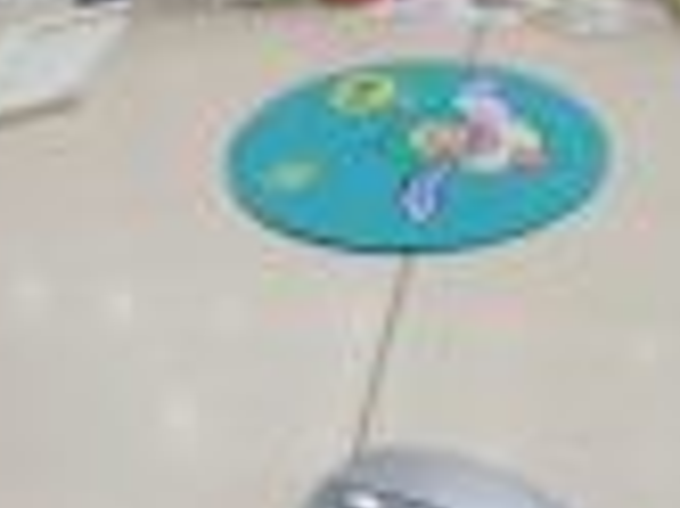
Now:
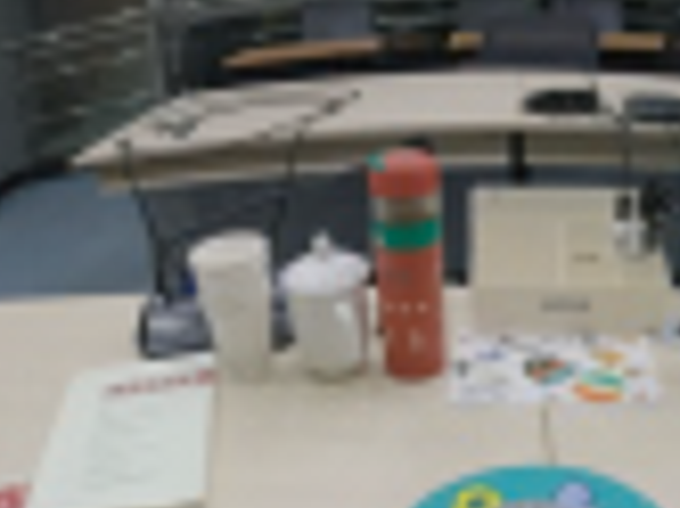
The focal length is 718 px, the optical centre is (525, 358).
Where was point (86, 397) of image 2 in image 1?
[8, 42]
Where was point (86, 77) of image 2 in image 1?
out of view
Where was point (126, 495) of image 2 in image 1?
[7, 100]
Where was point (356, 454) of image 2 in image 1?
[253, 53]
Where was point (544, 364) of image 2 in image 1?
out of view
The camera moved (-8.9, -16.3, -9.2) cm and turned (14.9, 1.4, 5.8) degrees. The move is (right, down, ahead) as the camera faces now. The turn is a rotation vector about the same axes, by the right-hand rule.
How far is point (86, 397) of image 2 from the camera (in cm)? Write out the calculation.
Match in image 1: (8, 42)
Lens distortion: too large to triangulate
Depth ≈ 66.1 cm
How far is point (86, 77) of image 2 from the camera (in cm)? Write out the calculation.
Match in image 1: out of view, so can't triangulate
Depth ≈ 426.3 cm
